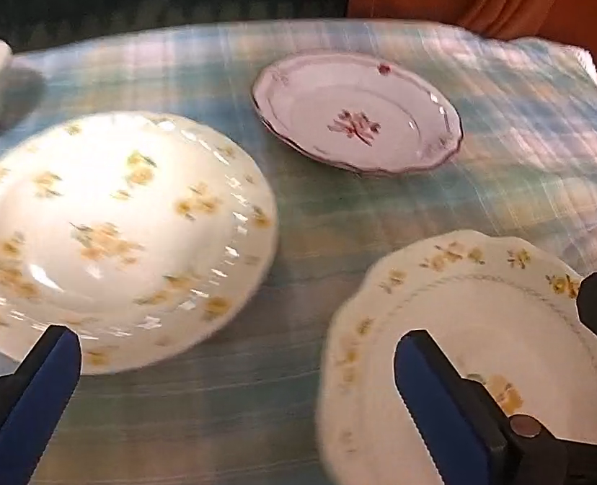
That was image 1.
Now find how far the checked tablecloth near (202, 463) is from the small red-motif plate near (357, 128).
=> about 28.6 centimeters
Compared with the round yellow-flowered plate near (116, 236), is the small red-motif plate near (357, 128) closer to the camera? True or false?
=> false
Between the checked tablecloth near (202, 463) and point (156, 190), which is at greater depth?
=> point (156, 190)
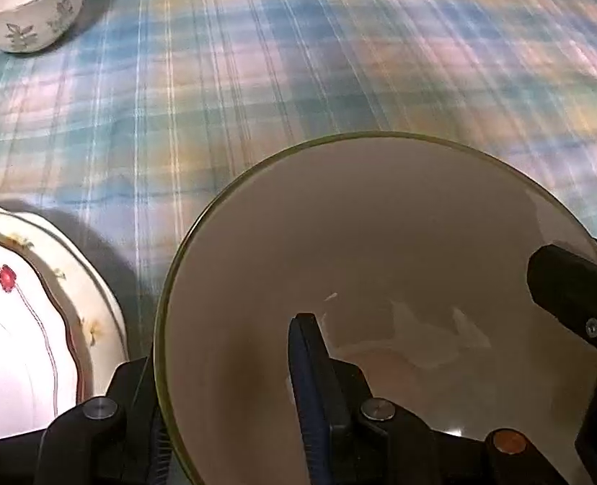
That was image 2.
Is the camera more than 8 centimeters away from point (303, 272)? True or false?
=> true
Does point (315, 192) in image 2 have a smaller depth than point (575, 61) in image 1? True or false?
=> true
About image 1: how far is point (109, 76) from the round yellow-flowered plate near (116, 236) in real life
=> about 22.1 centimeters
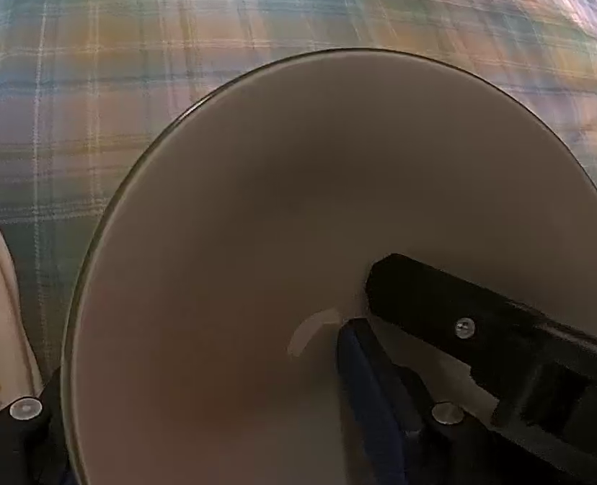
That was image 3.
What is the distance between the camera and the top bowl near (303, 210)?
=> about 11.0 centimeters
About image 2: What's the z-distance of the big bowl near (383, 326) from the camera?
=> about 15.4 centimeters
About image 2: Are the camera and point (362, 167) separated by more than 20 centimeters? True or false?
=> false
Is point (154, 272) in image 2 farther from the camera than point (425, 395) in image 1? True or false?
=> true
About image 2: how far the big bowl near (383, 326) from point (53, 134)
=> about 24.9 centimeters
